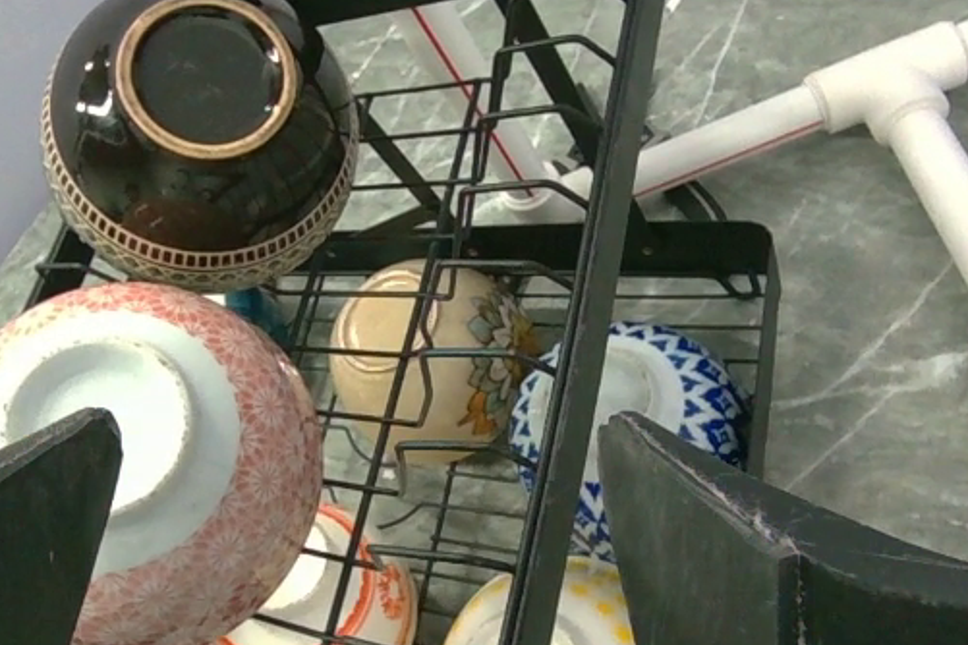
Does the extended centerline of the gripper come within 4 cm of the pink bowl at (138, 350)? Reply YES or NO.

NO.

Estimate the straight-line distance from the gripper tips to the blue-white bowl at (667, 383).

That's about 24.3 cm.

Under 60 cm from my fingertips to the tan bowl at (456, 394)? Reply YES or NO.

YES.

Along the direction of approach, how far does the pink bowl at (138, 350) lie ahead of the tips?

About 5.2 cm.

